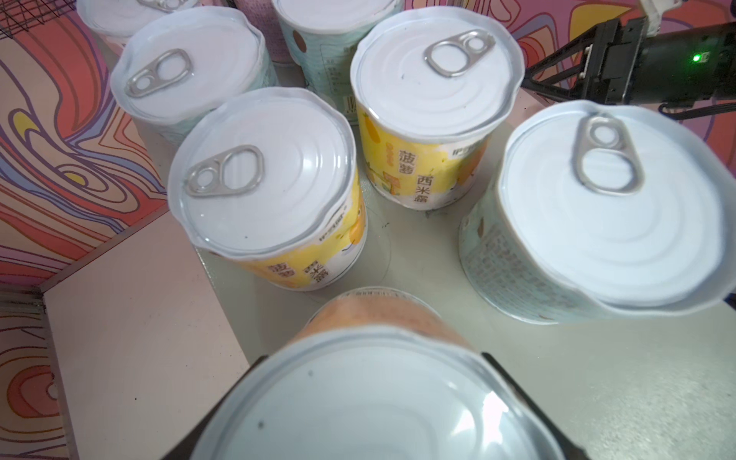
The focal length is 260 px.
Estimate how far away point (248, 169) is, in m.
0.104
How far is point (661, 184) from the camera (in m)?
0.088
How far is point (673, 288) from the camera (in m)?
0.077
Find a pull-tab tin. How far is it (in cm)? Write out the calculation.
Location: (147, 75)
Endpoints: (125, 90), (189, 57)
Size in the image = √((189 − 125)² + (90 − 57)²) = 72 px
Real size ≈ 3.4 cm
Distance = focal length × real size / size in the image = 260 × 3.4 / 72 = 12.3 cm
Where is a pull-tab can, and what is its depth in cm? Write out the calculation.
Location: (438, 63)
Endpoints: (350, 75), (493, 129)
Size in the image = √((493 − 350)² + (129 − 75)²) = 153 px
Real size ≈ 6.5 cm
Distance = focal length × real size / size in the image = 260 × 6.5 / 153 = 11.0 cm
